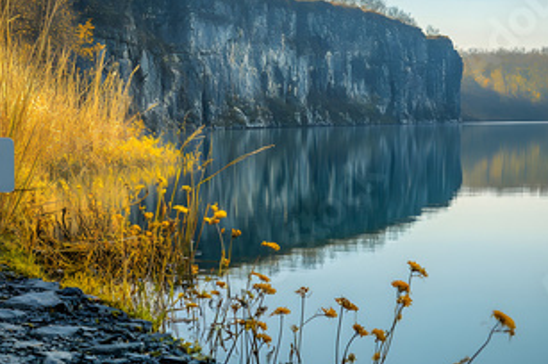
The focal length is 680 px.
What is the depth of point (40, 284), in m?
4.469
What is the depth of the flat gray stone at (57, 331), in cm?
353.7
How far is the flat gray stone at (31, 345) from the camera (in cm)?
324.4
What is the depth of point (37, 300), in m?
4.027
